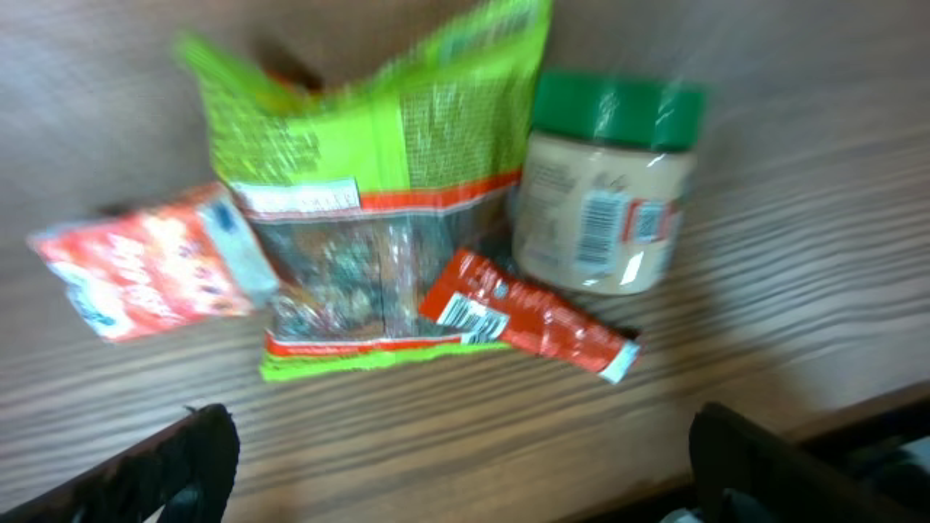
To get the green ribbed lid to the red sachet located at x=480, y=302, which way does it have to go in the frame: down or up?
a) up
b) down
b

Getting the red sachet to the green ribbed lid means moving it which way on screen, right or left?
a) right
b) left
a

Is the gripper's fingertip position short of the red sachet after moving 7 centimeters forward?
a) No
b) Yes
b

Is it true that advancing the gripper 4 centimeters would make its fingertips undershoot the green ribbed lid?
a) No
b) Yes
b

